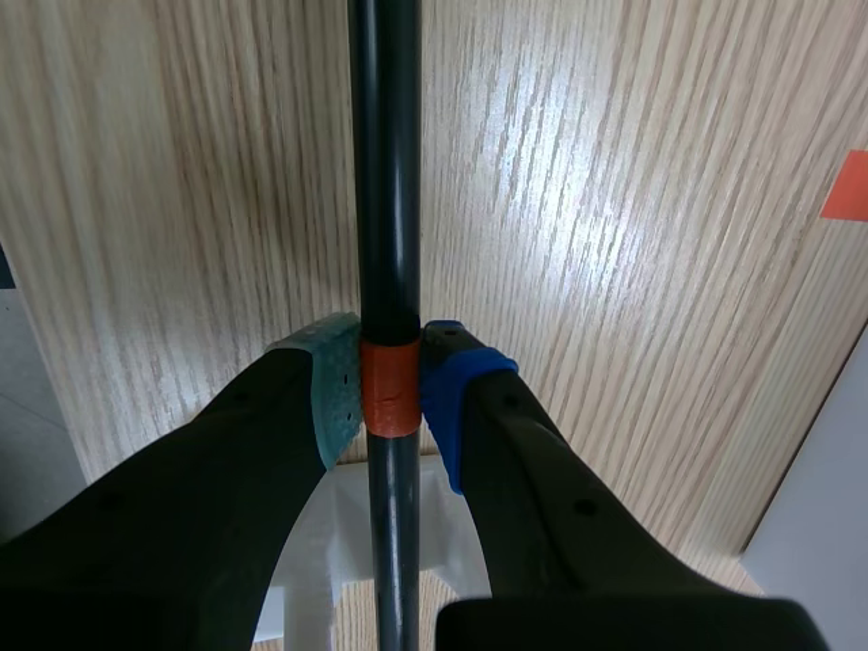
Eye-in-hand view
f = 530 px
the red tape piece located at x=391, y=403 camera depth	10 centimeters
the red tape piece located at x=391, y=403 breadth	1 centimeter
